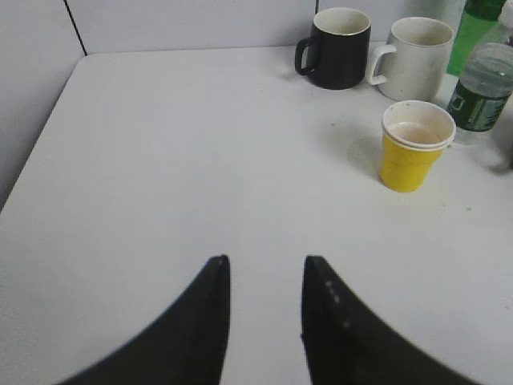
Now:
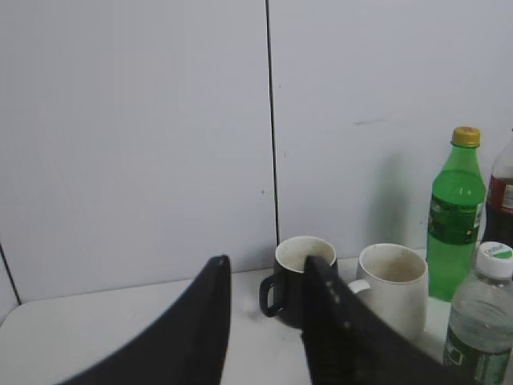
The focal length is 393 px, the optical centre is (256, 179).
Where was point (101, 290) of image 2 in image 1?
[154, 51]
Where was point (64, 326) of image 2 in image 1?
[127, 74]
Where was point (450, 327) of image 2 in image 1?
[459, 79]
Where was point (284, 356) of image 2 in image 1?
[311, 106]
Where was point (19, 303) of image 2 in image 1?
[85, 54]
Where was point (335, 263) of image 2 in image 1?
[368, 29]
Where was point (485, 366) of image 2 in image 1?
[480, 109]
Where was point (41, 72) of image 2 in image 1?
out of view
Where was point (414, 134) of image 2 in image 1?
out of view
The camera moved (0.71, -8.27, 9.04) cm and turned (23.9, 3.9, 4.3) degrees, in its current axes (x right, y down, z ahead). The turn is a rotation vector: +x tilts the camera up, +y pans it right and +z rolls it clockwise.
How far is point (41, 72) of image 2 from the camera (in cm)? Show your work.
Same point in image 1: out of view, so can't triangulate
Depth ≈ 48.1 cm
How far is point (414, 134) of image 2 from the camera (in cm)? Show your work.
Same point in image 1: out of view, so can't triangulate
Depth ≈ 59.4 cm
